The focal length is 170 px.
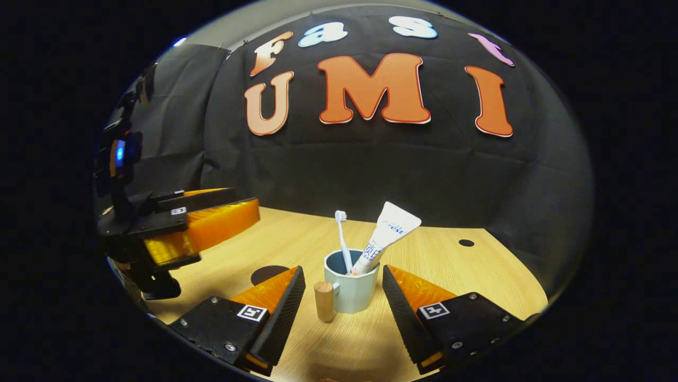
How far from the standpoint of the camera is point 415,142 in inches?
18.18

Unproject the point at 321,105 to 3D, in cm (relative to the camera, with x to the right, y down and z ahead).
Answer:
(-6.6, -35.6, 50.7)

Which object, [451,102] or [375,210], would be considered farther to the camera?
[375,210]

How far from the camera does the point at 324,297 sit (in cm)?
15.4

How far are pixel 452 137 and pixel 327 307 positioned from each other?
1.832 feet

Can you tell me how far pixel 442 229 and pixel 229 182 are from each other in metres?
0.91

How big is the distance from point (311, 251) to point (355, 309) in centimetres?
22.7

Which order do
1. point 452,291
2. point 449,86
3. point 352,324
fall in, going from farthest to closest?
point 449,86 → point 452,291 → point 352,324

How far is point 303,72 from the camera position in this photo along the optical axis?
1.523 feet

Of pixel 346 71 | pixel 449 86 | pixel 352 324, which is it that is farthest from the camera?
pixel 346 71

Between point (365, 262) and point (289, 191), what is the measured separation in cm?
59.3

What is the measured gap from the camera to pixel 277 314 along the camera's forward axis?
68mm

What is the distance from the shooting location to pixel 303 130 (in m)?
0.57

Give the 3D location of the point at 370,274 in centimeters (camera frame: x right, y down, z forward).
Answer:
(3.6, 10.6, 18.5)

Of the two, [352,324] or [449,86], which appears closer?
[352,324]

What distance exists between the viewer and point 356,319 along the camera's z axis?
0.18 metres

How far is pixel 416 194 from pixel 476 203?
0.24m

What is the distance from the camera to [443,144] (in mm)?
428

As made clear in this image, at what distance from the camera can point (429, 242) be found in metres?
0.41

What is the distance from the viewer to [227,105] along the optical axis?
1.857 ft

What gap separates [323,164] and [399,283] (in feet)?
1.80

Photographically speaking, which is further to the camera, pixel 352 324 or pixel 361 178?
pixel 361 178

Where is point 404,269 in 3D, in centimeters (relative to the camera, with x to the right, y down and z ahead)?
(13.2, 17.0, 30.5)
